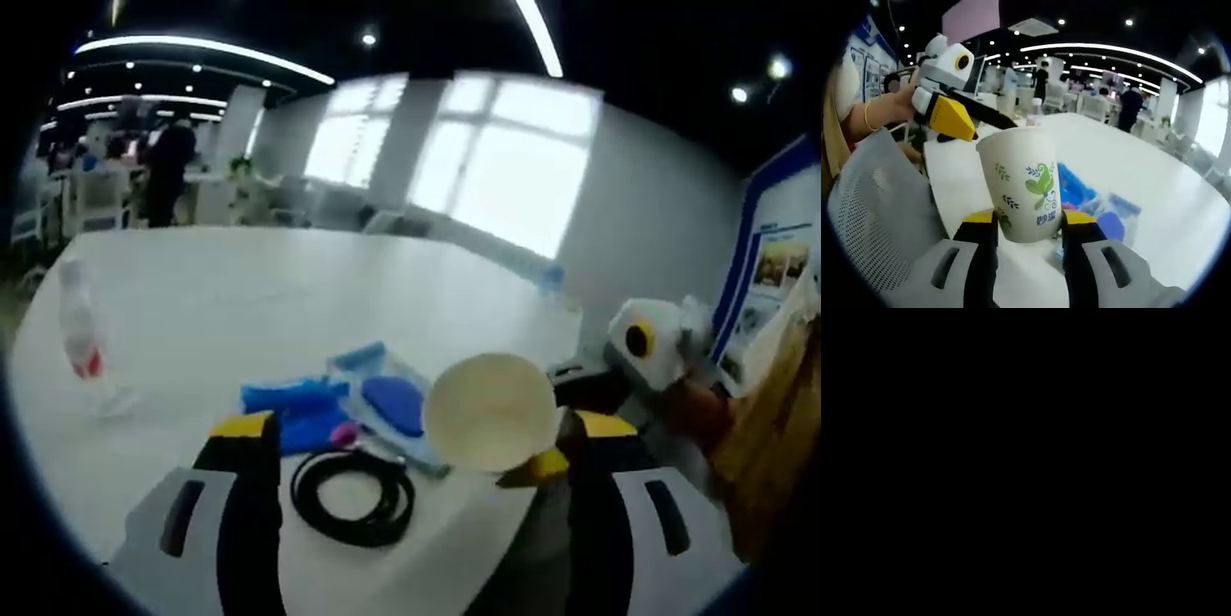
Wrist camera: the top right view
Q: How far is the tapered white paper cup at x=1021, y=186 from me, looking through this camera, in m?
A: approximately 0.086 m
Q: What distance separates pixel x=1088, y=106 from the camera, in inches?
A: approximately 94.0 in
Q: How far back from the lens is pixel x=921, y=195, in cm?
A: approximately 21.1 cm
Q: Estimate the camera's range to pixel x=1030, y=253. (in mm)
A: approximately 174 mm
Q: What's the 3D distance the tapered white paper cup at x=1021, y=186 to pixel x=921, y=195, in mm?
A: approximately 264 mm
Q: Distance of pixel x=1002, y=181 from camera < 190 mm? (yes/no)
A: yes
